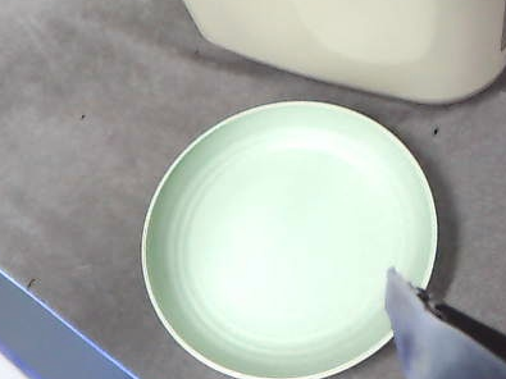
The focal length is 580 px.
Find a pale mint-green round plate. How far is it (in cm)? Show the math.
Position in the image: (279, 223)
Edge pixels: (206, 362), (370, 119)
Span in pixels = √((370 − 206)² + (362 − 119)²) = 293 px
True span ≈ 19.9 cm
Depth = focal length × true span ÷ span in pixels = 580 × 19.9 ÷ 293 = 39.4 cm
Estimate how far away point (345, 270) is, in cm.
38.2
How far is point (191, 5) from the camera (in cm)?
44.7
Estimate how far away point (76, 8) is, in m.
0.60
